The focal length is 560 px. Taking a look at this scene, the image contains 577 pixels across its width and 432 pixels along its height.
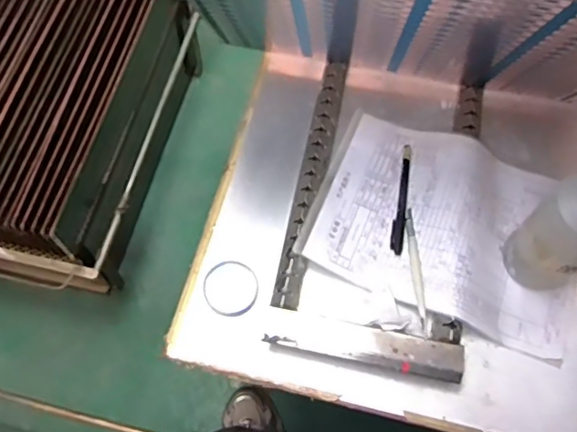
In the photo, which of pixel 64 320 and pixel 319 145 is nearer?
pixel 319 145

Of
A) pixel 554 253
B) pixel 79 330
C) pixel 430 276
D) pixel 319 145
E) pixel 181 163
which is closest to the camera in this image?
pixel 554 253

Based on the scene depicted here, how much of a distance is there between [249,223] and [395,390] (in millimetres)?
235

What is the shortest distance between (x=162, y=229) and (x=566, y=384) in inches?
32.60

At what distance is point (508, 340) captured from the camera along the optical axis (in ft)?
1.899

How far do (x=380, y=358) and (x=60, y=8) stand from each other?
817mm

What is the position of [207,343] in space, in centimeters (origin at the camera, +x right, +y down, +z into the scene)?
(-8.2, 13.0, 57.3)

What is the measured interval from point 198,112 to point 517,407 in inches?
36.60

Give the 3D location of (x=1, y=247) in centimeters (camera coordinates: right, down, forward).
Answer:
(-46.0, 5.0, 90.0)

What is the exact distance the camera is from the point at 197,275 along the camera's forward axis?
0.597m

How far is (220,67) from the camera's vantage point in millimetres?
1313

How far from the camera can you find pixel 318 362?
0.575m

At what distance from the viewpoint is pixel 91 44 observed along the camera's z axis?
0.932 metres

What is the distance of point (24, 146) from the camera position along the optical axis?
866 mm

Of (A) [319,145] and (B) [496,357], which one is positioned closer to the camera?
(B) [496,357]

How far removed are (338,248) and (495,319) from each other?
17.8cm

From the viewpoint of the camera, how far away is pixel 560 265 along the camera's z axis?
0.530m

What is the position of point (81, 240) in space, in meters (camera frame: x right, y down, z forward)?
(-0.348, 0.041, 0.944)

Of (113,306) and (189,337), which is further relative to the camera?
(113,306)

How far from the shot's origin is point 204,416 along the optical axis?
3.282ft

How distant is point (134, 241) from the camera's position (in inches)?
45.96

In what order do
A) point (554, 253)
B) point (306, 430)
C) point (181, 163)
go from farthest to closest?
point (181, 163)
point (306, 430)
point (554, 253)

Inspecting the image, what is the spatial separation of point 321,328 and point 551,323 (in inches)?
9.56
